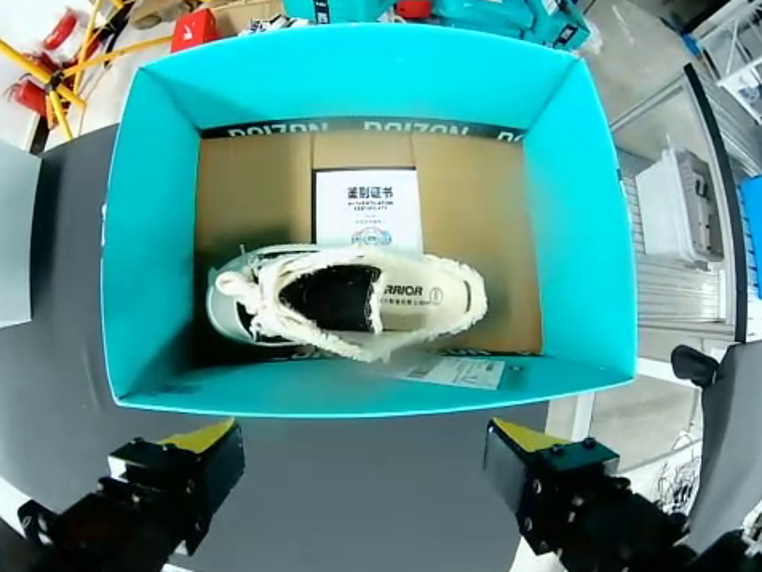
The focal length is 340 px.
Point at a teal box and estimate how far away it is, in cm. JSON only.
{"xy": [393, 72], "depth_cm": 25.3}
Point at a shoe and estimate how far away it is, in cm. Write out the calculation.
Pixel: (361, 304)
Edge pixels: (339, 354), (355, 247)
Size in the image = sqrt((355 - 339)^2 + (354 - 247)^2) = 108 px
True size: about 8.0 cm
Depth = focal length * true size / size in the image = 340 * 8.0 / 108 = 25.2 cm
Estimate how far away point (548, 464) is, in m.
0.07
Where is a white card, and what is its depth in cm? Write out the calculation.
Pixel: (361, 206)
Edge pixels: (315, 211), (419, 211)
Size in the image = 419 - 315 = 104 px
True size: about 11.0 cm
Depth = focal length * true size / size in the image = 340 * 11.0 / 104 = 36.0 cm
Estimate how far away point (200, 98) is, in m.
0.26
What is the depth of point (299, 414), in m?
0.19
